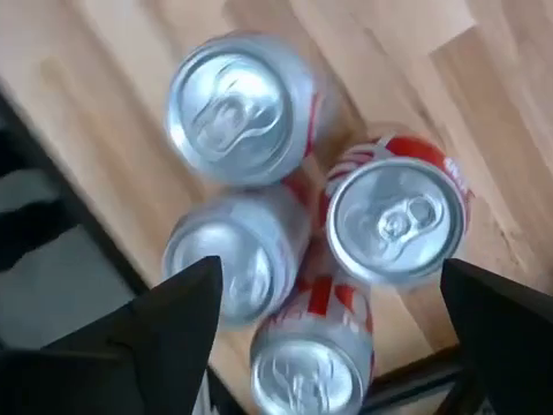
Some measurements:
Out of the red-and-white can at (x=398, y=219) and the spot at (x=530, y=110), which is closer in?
the red-and-white can at (x=398, y=219)
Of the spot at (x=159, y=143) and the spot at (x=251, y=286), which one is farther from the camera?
the spot at (x=159, y=143)
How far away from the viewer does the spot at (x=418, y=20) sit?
0.230m
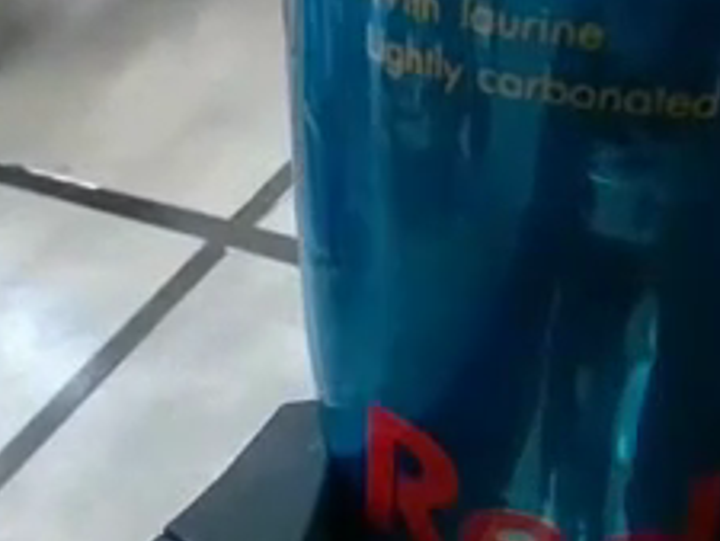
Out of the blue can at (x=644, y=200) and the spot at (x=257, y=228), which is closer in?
the blue can at (x=644, y=200)
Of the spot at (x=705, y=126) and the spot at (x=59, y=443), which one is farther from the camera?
the spot at (x=59, y=443)
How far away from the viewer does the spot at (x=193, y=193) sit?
2.440m
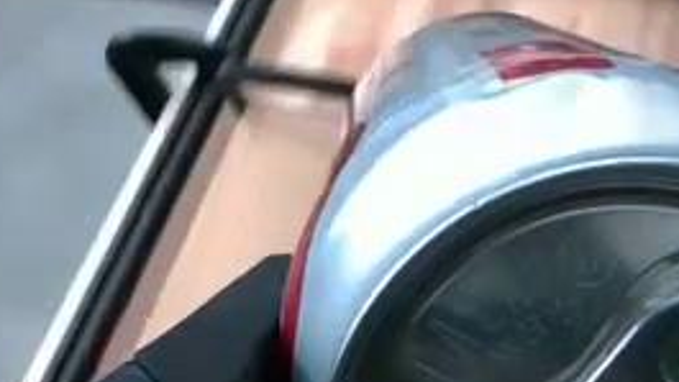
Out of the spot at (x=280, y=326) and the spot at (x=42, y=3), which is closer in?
the spot at (x=280, y=326)
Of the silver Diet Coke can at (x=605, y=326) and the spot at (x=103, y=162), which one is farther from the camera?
the spot at (x=103, y=162)
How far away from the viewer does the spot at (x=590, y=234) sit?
0.073m
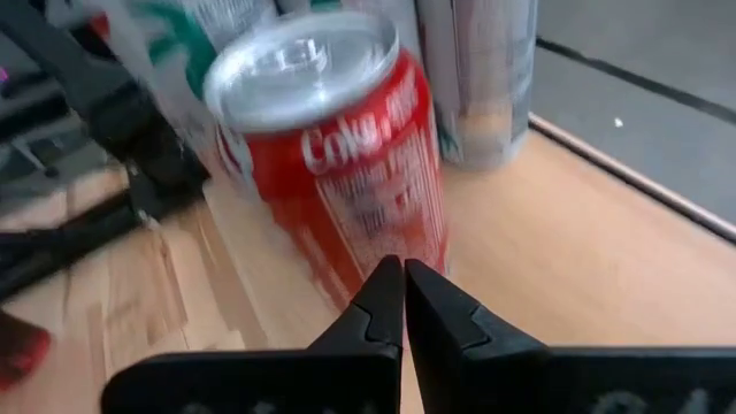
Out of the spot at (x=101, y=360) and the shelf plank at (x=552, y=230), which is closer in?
the shelf plank at (x=552, y=230)
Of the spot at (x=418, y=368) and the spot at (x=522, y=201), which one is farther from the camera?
the spot at (x=522, y=201)
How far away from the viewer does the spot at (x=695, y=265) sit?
0.162m
